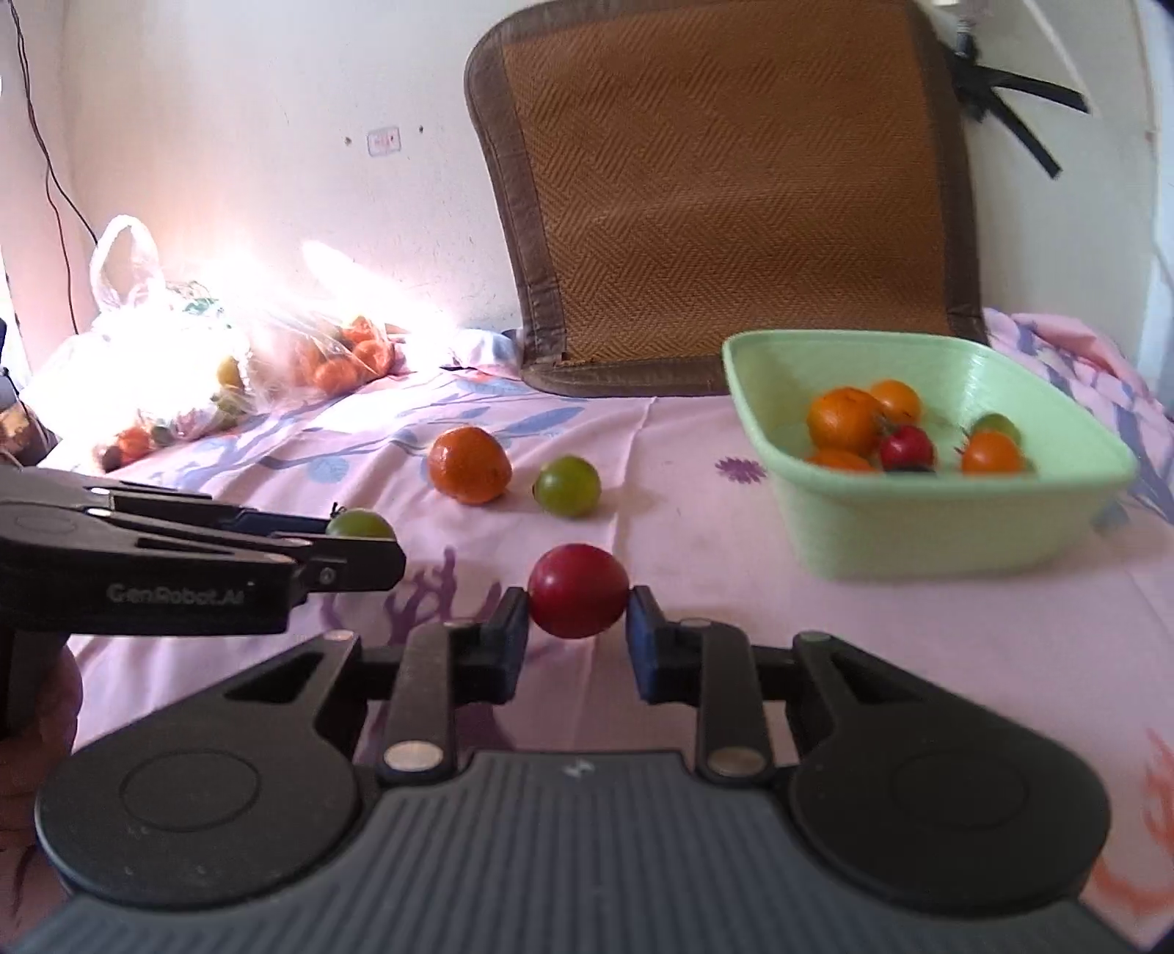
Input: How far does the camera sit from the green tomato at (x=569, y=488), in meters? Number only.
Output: 0.231
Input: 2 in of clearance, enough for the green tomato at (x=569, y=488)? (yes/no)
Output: yes
